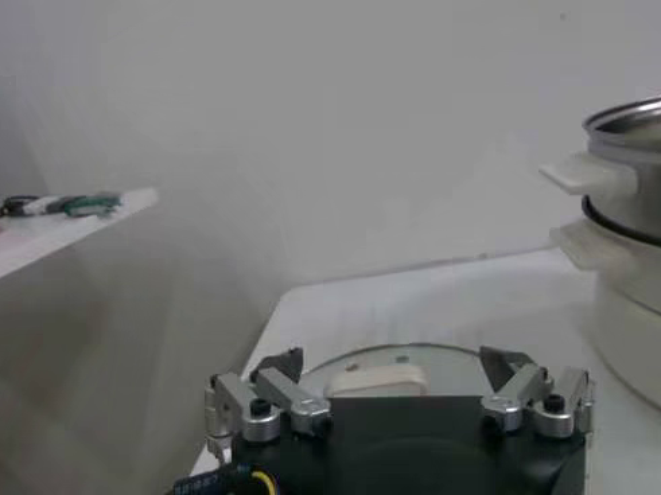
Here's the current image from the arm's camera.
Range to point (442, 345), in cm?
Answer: 47.9
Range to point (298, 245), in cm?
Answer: 73.3
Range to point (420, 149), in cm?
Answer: 64.7
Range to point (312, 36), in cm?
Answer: 61.1
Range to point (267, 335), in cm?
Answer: 61.0
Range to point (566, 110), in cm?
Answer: 59.4
